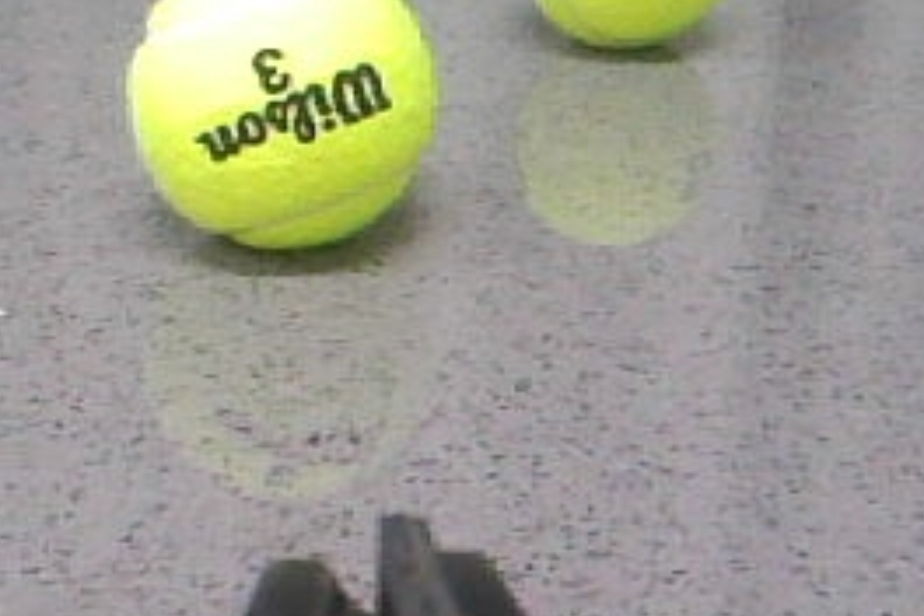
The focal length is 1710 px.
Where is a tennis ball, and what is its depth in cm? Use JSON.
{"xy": [281, 68], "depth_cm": 36.1}
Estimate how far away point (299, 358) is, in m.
0.342
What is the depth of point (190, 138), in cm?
36.7
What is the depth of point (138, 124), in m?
0.376
